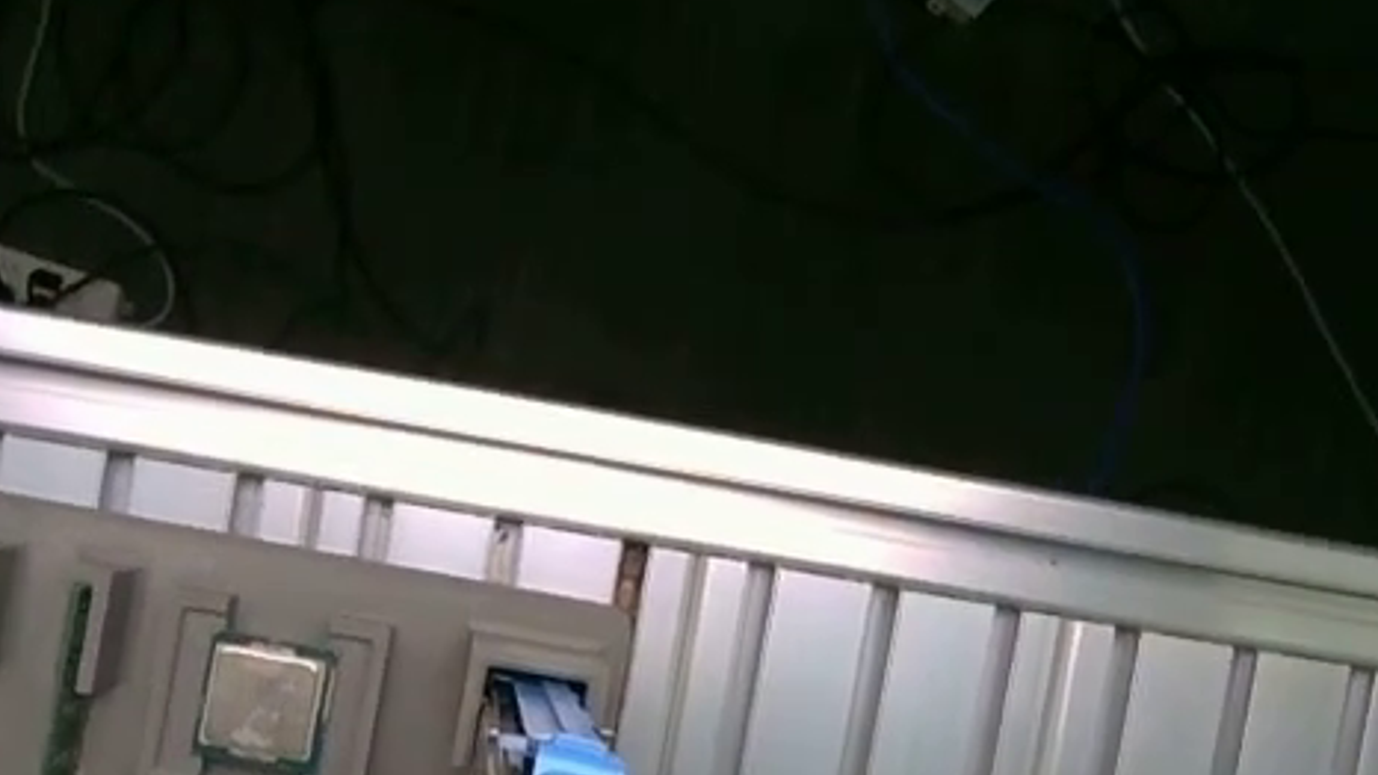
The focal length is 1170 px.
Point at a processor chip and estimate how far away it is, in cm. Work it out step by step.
Location: (267, 690)
Endpoints: (206, 694), (323, 713)
Apparent size = √((323 - 206)² + (713 - 694)²) = 119 px
Actual size ≈ 3.4 cm
Distance = focal length · actual size / apparent size = 1170 · 3.4 / 119 = 33.4 cm
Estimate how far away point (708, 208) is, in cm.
119.2
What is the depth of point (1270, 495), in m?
1.233
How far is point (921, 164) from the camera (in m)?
1.199
